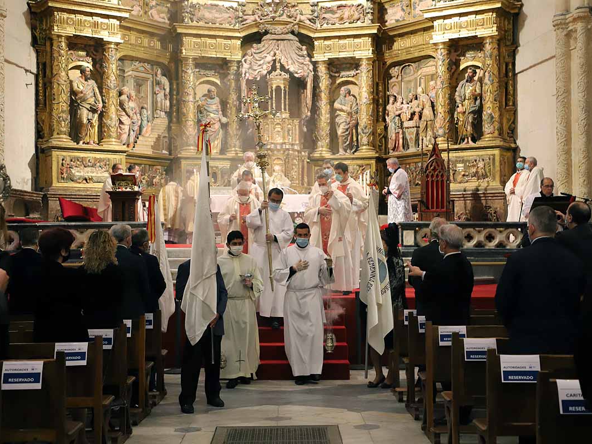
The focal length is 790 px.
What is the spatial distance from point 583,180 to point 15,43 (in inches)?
493

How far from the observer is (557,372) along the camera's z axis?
13.6 ft

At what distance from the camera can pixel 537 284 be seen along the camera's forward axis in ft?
17.1

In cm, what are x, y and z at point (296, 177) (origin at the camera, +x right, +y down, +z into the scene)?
(0, -115, 2044)

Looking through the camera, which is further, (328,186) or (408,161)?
(408,161)

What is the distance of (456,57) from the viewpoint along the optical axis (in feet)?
63.0

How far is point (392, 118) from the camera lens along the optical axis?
67.1 ft

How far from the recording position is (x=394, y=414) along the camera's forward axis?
317 inches

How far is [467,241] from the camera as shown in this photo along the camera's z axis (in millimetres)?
13607

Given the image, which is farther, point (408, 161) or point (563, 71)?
point (408, 161)

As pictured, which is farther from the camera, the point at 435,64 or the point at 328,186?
the point at 435,64

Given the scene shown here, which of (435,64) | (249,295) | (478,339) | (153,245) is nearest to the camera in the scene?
(478,339)

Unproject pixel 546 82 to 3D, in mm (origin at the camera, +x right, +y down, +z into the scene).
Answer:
(5616, -3119, 17576)

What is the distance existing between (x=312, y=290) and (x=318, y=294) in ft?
0.38

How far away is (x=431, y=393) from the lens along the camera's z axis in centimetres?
696

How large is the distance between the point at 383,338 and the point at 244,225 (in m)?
4.23

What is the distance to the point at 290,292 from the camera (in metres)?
10.2

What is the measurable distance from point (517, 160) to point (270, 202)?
7.53 m

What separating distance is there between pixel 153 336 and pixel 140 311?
86 cm

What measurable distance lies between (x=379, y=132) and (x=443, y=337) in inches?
568

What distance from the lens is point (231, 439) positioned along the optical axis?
22.7 ft

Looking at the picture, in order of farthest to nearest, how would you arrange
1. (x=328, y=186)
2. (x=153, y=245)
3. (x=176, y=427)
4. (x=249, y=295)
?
(x=328, y=186) > (x=153, y=245) > (x=249, y=295) > (x=176, y=427)

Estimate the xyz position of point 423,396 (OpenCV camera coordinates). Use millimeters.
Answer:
(1255, 1723, 7743)
